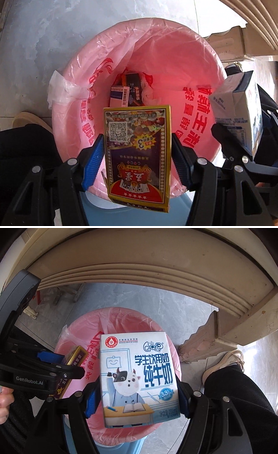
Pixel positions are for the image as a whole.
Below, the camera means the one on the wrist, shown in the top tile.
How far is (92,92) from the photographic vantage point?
0.224m

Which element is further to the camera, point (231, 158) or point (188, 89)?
point (188, 89)

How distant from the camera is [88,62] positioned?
11.4 centimetres

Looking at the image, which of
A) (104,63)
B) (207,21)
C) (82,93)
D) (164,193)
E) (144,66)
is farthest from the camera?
(207,21)

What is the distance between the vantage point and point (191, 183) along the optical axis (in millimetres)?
65

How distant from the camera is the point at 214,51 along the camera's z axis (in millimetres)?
153

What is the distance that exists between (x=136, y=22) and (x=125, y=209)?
0.342 metres

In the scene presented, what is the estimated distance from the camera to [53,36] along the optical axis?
28.8 centimetres

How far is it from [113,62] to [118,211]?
0.999ft

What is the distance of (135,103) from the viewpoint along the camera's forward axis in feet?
1.232

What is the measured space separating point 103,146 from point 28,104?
0.376 m

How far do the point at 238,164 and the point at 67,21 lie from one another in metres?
0.494

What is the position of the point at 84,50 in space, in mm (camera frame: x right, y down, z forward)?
(-49, -56, 102)

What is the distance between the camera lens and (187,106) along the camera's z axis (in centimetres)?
27.6

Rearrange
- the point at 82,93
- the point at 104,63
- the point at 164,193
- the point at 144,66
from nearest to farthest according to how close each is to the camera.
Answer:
the point at 164,193
the point at 82,93
the point at 104,63
the point at 144,66

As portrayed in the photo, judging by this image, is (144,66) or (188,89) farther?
(144,66)

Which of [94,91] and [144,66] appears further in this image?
[144,66]

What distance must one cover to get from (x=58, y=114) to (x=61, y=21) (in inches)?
14.70

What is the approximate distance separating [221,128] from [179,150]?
0.178 feet

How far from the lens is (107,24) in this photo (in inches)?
13.17

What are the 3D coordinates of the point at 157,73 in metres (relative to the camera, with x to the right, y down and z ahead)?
(0.044, -0.090, 0.293)

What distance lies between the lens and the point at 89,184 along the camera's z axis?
0.075 m

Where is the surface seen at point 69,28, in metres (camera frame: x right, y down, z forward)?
(-0.214, -0.256, 0.299)
